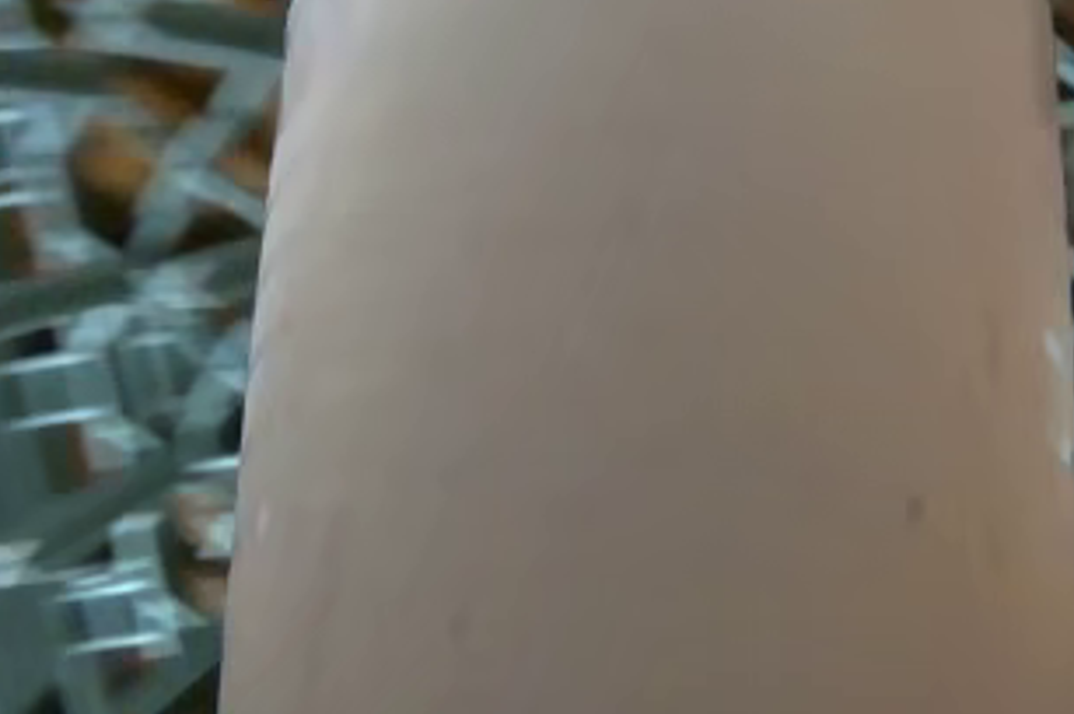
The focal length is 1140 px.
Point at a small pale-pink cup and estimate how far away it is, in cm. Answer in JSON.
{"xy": [666, 306], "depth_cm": 7.4}
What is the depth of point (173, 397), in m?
0.312
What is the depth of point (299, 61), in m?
0.096
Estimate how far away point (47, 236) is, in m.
0.309
